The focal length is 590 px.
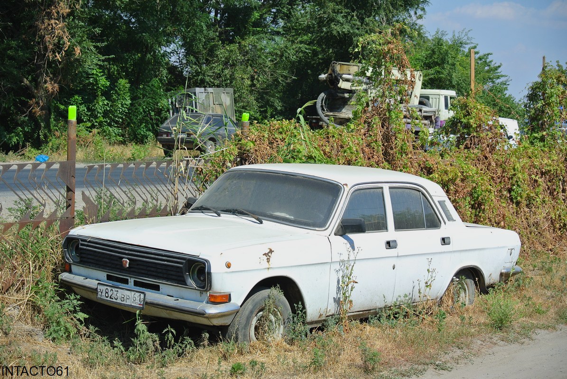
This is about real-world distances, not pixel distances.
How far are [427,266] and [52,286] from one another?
367 centimetres

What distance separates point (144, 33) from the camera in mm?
28359

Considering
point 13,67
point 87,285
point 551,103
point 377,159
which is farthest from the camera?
point 13,67

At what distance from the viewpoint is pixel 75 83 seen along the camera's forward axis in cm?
2503

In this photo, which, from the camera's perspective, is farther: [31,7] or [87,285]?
[31,7]

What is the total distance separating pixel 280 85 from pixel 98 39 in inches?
470

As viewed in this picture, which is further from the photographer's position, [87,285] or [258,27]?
[258,27]

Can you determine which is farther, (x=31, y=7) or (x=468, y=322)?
(x=31, y=7)

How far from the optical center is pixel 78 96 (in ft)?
89.4

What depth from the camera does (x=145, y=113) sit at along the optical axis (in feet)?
98.8

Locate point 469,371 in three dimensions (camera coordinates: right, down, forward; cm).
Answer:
(156, 152, 493)

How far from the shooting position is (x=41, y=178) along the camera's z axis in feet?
20.4

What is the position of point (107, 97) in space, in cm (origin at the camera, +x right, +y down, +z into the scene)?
(-850, -447, 2859)

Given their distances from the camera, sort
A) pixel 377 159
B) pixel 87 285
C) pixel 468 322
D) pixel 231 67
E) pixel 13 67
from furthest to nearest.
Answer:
pixel 231 67 → pixel 13 67 → pixel 377 159 → pixel 468 322 → pixel 87 285

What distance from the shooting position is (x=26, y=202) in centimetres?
629

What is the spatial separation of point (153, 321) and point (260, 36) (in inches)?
1335

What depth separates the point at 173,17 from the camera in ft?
98.8

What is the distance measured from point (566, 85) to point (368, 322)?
899 cm

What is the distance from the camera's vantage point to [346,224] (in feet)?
17.2

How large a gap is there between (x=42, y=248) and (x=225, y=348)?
2.30m

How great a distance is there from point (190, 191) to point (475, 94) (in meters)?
6.03

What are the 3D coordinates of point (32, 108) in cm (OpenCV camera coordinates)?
(-1009, -325, 2372)

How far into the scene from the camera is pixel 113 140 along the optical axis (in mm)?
27766
